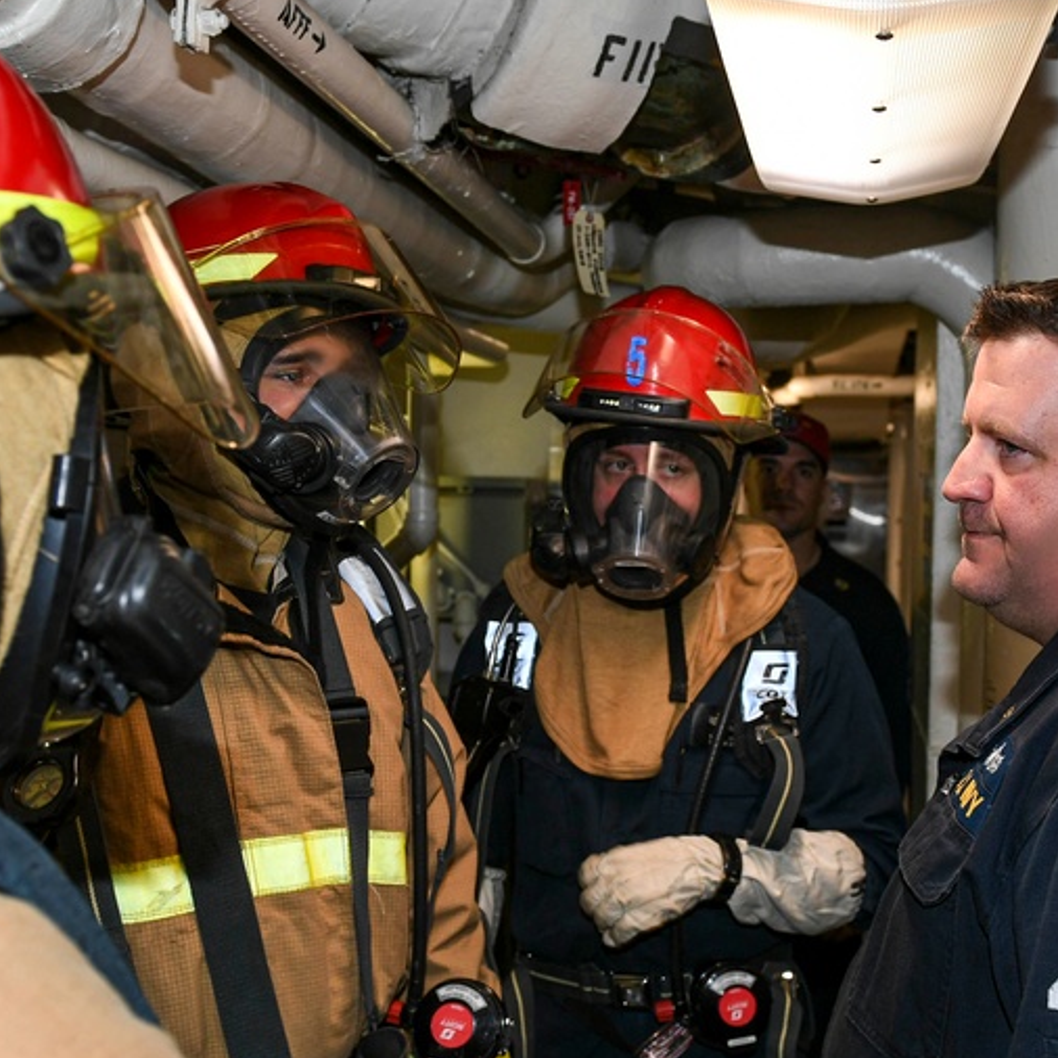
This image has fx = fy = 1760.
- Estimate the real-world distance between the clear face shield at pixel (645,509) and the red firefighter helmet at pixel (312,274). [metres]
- 0.64 m
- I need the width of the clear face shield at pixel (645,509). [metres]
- 0.20 m
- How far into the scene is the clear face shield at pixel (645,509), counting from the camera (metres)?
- 2.13 m
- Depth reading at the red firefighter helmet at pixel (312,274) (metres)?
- 1.64 m
